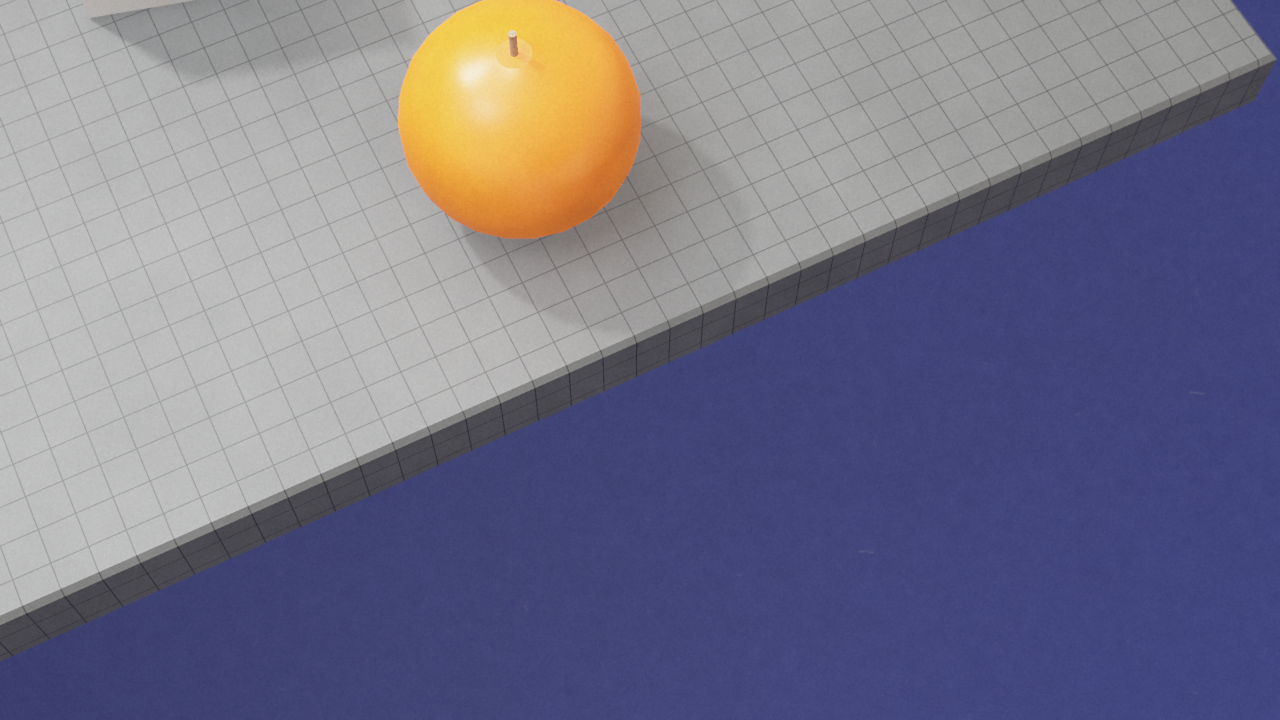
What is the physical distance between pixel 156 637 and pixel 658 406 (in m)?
0.41

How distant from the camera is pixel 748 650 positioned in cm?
136.0

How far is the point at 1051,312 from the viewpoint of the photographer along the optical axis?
1480mm

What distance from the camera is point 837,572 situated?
1386 mm

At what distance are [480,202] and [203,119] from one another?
12.4cm

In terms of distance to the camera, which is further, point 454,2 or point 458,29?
point 454,2

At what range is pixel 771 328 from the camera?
1473mm

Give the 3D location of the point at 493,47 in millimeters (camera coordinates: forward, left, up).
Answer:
(575, 45, 95)

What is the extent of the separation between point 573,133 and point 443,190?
0.05m

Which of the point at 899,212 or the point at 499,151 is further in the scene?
the point at 899,212

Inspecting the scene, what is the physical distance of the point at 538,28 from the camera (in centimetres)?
58.0

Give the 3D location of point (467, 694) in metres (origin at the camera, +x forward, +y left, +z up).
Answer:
(1.345, 0.123, -0.238)

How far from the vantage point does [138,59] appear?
65.9cm

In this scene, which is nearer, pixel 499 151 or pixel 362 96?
pixel 499 151

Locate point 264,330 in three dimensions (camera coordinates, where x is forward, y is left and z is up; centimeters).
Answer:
(61.3, 12.2, 1.0)

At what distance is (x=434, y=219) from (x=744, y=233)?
104mm

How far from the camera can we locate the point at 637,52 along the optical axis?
66.1cm

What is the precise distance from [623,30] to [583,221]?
9.4 cm

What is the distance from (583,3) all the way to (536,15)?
0.294 ft

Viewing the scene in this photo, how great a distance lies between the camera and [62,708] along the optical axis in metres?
1.34

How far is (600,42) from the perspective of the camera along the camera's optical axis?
0.59 meters
